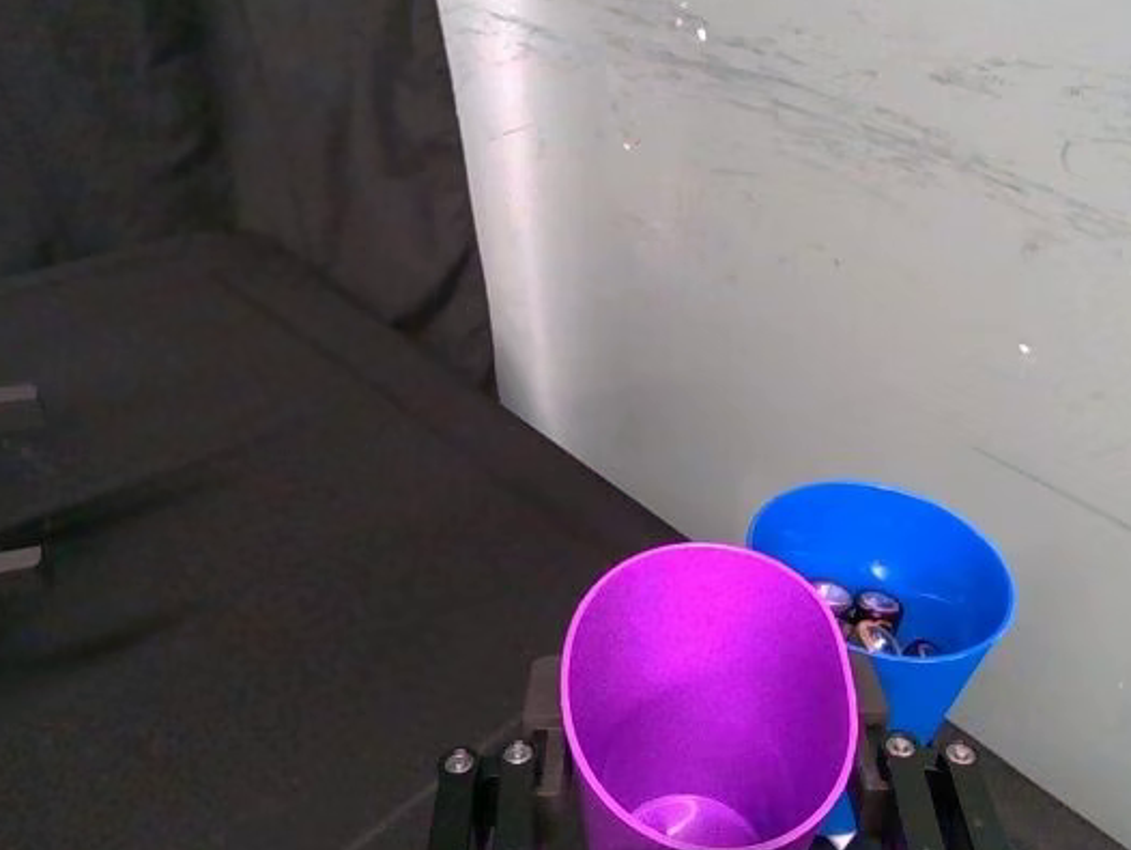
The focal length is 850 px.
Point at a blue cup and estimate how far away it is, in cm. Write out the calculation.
Location: (863, 536)
Opposite edges: (821, 482), (970, 674)
Size in the image = sqrt((970 - 821)^2 + (674 - 482)^2) = 243 px
Real size ≈ 6.3 cm
Depth = focal length * real size / size in the image = 850 * 6.3 / 243 = 22.0 cm
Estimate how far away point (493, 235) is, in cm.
103.2
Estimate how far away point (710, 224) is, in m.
0.751
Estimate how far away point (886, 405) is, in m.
0.678
